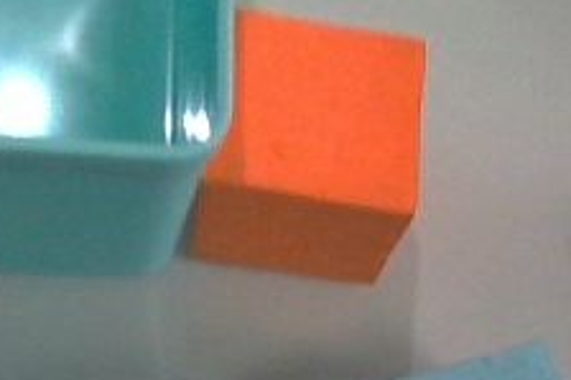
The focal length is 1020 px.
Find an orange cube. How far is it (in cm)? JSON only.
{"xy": [312, 146], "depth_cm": 28.8}
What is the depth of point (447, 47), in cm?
38.5
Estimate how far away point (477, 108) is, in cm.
37.7
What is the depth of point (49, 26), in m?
0.357
